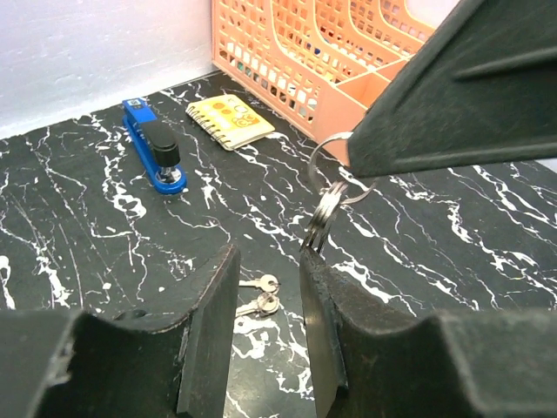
The yellow notepad at (228, 120) is how far from the camera?
Its depth is about 47.2cm.
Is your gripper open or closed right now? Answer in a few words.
Partly open
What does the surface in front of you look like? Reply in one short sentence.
It is a black surface with white marble-like veins.
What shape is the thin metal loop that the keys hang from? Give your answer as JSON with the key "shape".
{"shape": "ring"}
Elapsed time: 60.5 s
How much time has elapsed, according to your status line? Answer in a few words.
60.5 s
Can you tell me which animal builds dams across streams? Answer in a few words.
The beaver
